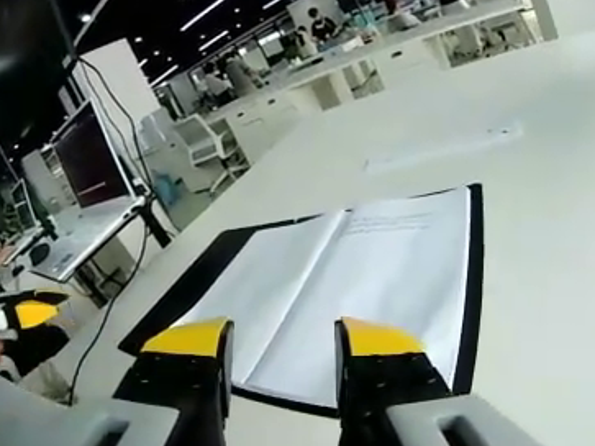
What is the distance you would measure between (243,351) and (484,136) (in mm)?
487

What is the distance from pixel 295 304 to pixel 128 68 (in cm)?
500.0

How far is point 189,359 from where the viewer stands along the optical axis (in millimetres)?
84

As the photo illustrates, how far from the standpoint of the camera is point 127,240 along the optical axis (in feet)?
6.750

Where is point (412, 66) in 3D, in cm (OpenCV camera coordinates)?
(83.1, -107.8, 217.4)

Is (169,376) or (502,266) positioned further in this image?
(502,266)

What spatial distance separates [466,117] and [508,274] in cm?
44.5

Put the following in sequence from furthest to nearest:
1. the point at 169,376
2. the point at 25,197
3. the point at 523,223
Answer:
the point at 25,197
the point at 523,223
the point at 169,376

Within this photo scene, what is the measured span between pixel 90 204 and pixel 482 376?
0.913m

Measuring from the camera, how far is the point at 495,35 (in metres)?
3.255

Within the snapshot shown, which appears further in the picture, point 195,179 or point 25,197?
point 195,179

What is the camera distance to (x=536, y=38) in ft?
8.127

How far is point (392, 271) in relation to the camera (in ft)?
1.153

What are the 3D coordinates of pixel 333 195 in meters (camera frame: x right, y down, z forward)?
(0.063, -0.047, 0.603)

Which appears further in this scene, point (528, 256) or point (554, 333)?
point (528, 256)

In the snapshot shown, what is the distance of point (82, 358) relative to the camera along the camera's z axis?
1.581 ft

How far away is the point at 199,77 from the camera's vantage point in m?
5.081

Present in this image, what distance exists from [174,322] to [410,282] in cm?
33.7

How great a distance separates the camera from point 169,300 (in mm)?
542

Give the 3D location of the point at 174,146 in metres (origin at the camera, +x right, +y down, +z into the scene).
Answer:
(-1.382, -0.836, 3.654)

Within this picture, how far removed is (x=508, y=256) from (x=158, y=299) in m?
0.531

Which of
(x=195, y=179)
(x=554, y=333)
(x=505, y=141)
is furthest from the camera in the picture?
(x=195, y=179)

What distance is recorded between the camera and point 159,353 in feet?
0.280
